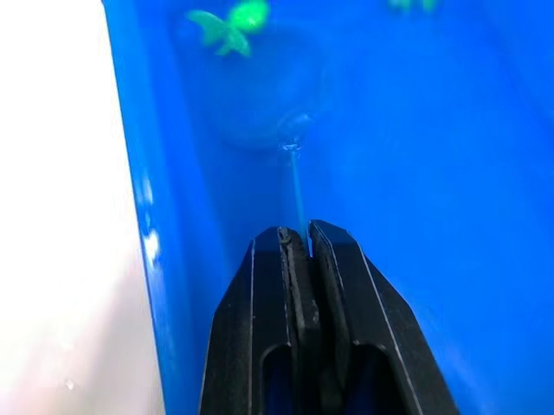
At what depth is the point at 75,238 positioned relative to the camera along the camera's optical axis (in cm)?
14.9

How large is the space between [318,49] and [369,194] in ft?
0.240

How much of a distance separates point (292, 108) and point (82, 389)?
0.465ft

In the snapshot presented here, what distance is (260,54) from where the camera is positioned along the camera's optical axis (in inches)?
6.03

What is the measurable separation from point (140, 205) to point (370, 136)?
4.11 inches

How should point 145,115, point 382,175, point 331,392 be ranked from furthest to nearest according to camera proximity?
point 382,175 → point 145,115 → point 331,392

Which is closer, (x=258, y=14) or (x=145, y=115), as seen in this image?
(x=145, y=115)

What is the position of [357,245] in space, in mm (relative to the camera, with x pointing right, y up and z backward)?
(17, -9, -73)

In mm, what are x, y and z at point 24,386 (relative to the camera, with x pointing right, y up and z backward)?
(-98, -71, -130)

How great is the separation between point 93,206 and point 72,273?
0.031 metres

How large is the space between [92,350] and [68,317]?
0.057 ft

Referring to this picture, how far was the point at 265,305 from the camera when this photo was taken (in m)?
0.060

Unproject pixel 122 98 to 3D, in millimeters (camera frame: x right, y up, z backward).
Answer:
(-45, 31, -98)

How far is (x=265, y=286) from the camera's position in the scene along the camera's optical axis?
2.51 inches

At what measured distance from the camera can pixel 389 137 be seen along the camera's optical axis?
0.499 feet

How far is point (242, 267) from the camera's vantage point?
0.225 ft

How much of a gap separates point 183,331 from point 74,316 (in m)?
0.087

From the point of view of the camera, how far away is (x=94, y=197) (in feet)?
0.505

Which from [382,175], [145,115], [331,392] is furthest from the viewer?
[382,175]

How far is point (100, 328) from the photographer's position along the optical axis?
0.449ft

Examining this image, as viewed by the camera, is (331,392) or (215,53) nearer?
(331,392)

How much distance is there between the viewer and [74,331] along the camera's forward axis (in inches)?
5.37
